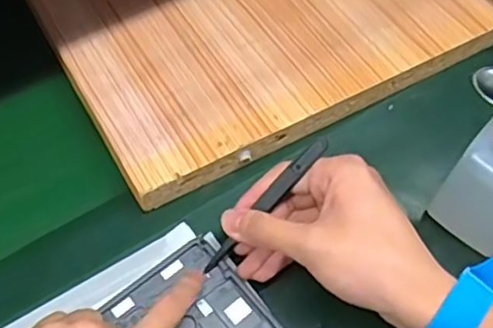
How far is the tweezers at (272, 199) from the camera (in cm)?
37.3
